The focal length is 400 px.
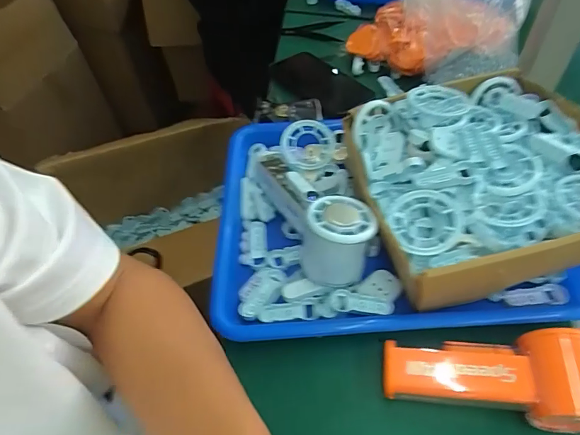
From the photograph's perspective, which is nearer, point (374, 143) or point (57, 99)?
point (374, 143)

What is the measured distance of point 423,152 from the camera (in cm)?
35.0

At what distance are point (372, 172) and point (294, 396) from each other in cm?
19.8

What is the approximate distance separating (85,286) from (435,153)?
0.285 metres

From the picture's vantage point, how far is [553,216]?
29.7 cm

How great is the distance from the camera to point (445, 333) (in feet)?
0.994

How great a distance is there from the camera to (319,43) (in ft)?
2.025

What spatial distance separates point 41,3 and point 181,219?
2.426ft

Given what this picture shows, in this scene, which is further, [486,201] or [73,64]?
[73,64]

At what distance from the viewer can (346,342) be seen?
31.9 cm

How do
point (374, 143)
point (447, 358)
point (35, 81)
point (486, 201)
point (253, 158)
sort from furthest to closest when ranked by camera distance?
1. point (35, 81)
2. point (253, 158)
3. point (374, 143)
4. point (486, 201)
5. point (447, 358)

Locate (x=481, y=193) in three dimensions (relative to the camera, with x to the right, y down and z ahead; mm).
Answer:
(158, -19, 319)

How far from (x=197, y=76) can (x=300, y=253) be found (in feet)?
3.554

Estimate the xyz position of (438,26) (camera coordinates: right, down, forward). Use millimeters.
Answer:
(181, -234, 480)

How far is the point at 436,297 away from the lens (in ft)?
1.006

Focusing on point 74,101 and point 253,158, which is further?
point 74,101

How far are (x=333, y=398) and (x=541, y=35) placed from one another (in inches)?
16.35

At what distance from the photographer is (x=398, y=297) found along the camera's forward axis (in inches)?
13.73

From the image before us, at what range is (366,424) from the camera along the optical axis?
0.975ft

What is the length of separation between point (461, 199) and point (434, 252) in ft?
0.173

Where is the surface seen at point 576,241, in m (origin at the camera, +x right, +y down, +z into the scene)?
(0.200, 0.017, 0.266)

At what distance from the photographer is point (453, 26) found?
47.4 cm

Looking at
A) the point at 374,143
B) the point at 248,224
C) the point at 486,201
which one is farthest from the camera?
the point at 248,224
